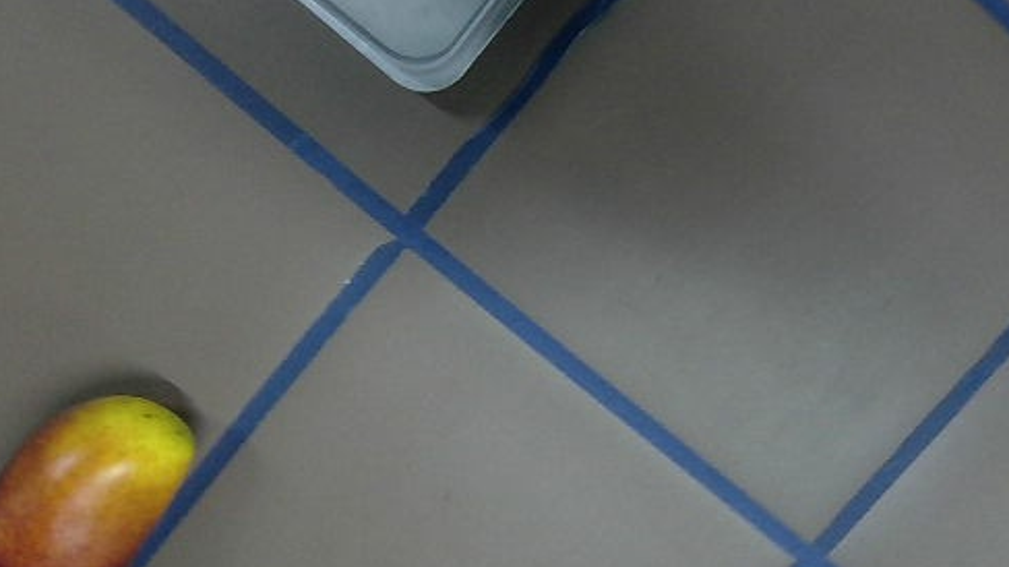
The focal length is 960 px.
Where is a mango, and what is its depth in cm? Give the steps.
Position in the image: (54, 536)
Edge pixels: (4, 472), (131, 557)
Size in the image = √((131 − 4)² + (557 − 472)²) = 153 px
Real size ≈ 6.1 cm
Depth = focal length × real size / size in the image = 960 × 6.1 / 153 = 38.3 cm
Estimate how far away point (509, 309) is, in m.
0.42
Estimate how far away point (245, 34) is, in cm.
40.1
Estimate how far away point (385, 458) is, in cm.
43.0
